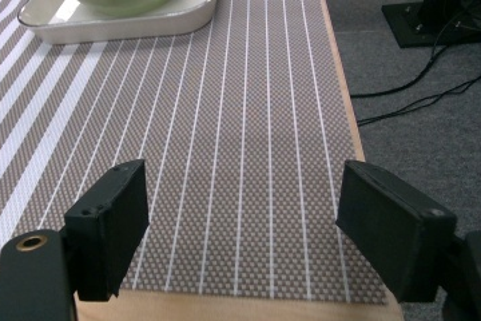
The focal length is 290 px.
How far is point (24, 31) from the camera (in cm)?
23.8
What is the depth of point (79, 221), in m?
0.066
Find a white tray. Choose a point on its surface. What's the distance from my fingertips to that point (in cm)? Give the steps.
Where the fingertips would meet: pixel (242, 177), depth ≈ 11.2 cm
White tray: pixel (71, 23), depth ≈ 19.8 cm
Ahead = object depth - fingertip depth = 19.8 - 11.2 = 8.6 cm
Right of the fingertips ≈ -11.1 cm
Down from the fingertips ≈ -10.1 cm
Distance = √(ahead² + right² + down²) = √(8.6² + (-11.1)² + (-10.1)²) = 17.3 cm
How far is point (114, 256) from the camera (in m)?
0.072
